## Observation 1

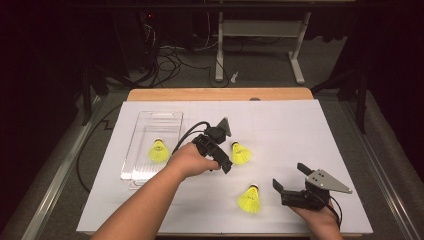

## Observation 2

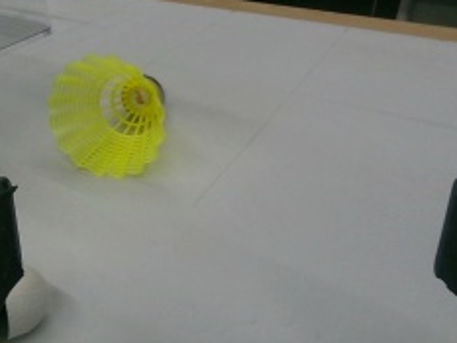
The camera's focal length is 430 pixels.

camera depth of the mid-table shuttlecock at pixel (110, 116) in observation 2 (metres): 0.235
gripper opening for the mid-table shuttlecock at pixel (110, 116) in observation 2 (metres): 0.061
